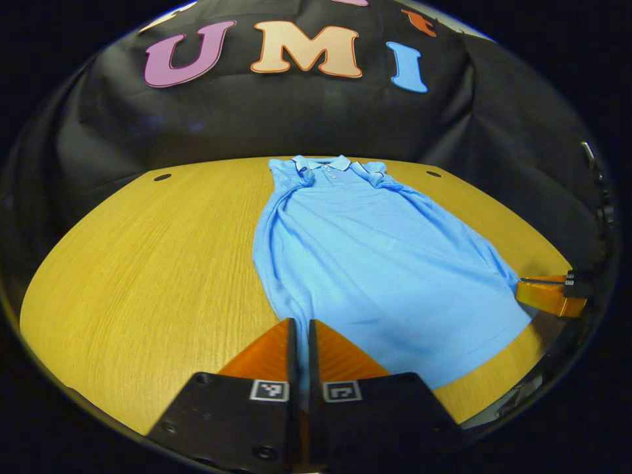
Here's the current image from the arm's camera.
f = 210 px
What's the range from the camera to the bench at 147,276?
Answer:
16.2 centimetres
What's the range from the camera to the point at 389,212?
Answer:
30.1 centimetres
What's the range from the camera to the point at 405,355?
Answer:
12.1 centimetres
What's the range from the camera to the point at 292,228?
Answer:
24.1 centimetres
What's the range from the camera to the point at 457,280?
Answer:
18.3 centimetres
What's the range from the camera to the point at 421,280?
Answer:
18.5 centimetres
